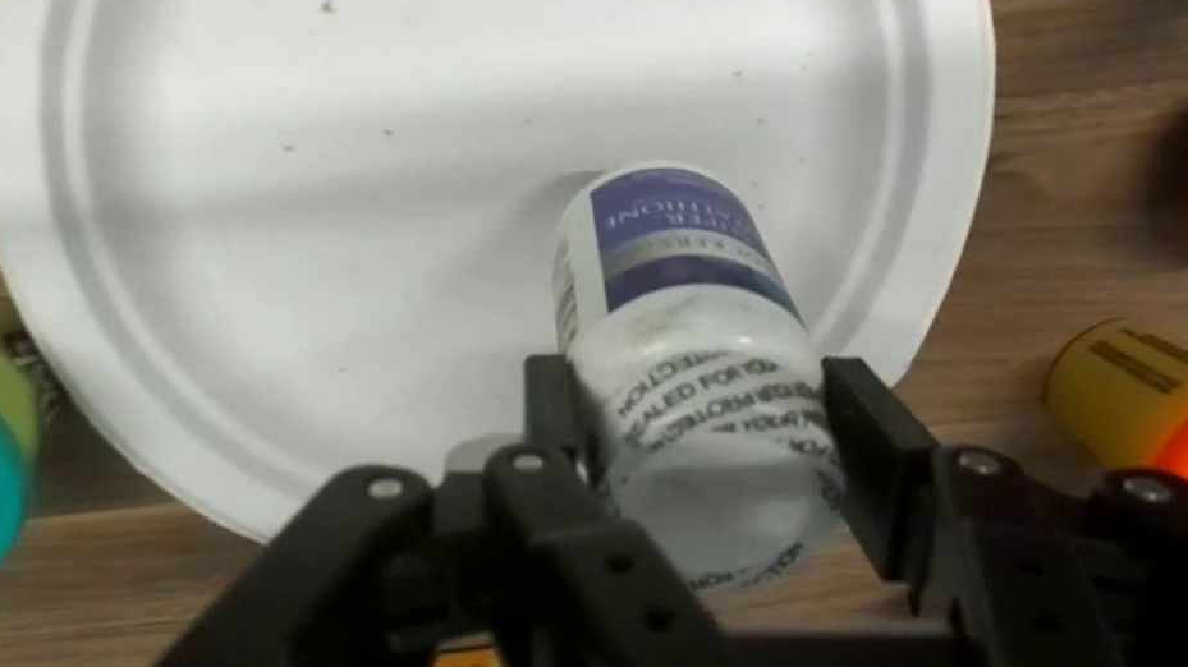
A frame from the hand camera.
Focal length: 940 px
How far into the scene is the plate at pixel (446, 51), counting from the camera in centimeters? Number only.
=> 21.1
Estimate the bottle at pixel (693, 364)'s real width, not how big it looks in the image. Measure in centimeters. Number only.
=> 3.8
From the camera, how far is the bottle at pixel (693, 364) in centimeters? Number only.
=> 14.3
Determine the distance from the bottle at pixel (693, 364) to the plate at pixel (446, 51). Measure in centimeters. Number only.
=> 10.4
